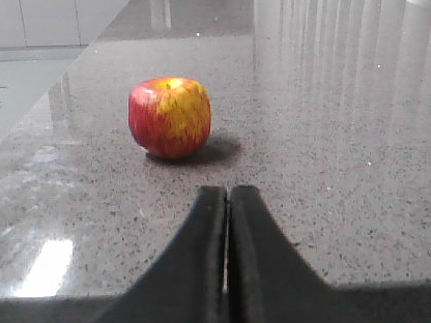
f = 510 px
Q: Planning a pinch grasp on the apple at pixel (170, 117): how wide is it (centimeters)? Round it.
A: 7 centimeters
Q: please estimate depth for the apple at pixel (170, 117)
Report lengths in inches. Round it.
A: 16 inches
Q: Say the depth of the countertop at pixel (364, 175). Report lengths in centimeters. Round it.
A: 41 centimeters
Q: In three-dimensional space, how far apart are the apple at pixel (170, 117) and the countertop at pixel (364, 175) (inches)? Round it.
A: 6 inches
